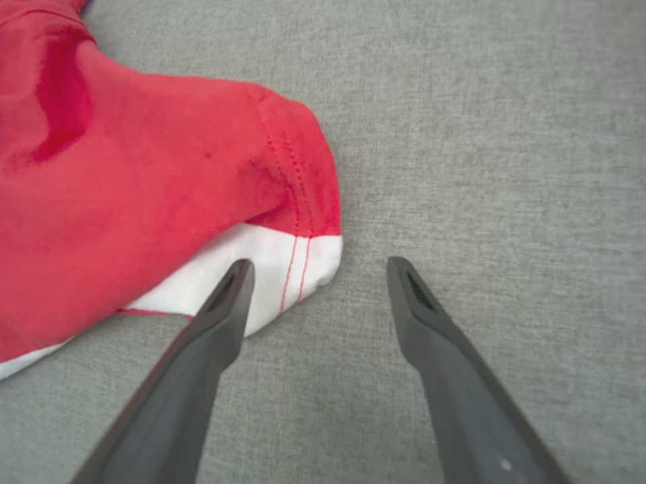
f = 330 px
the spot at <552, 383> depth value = 9.4 cm
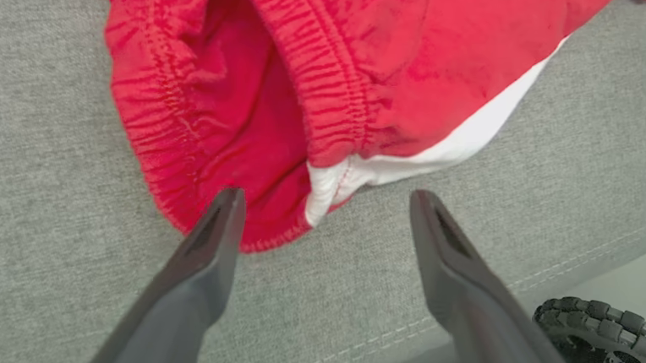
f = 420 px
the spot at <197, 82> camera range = 11.5 cm
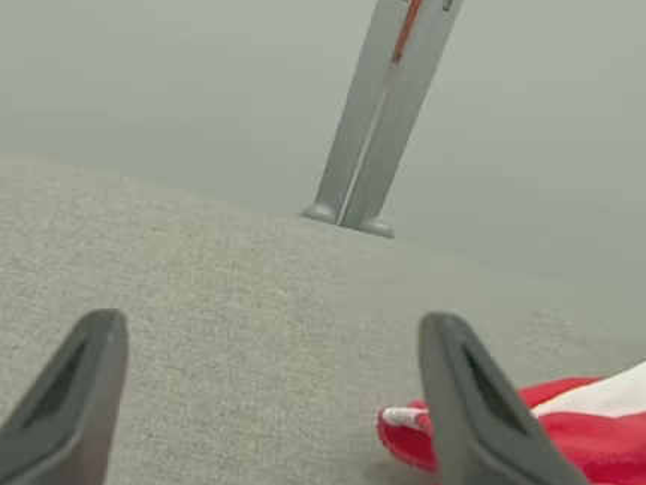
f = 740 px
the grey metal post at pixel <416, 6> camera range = 72.7 cm
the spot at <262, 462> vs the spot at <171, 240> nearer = the spot at <262, 462>
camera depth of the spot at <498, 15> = 73.3 cm
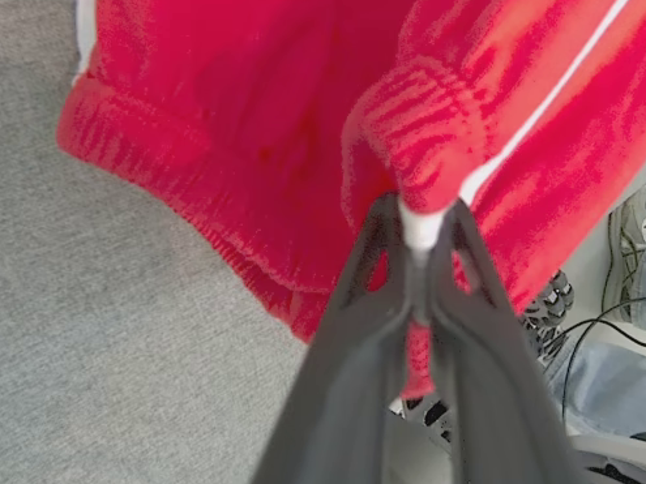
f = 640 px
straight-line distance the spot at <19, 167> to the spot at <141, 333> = 6.5 cm
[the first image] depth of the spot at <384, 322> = 10.8 cm
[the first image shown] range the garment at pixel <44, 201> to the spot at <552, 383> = 19.5 cm
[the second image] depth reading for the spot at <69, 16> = 12.8 cm
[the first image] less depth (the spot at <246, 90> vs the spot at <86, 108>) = the spot at <246, 90>
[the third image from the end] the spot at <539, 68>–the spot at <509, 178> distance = 4.9 cm
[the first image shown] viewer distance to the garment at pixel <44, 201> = 13.3 cm
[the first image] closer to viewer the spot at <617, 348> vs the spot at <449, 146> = the spot at <617, 348>
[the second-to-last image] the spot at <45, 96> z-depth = 73.1 cm
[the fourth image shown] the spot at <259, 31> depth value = 18.7 cm
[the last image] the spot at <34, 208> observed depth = 17.3 cm
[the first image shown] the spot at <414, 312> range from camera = 8.4 cm
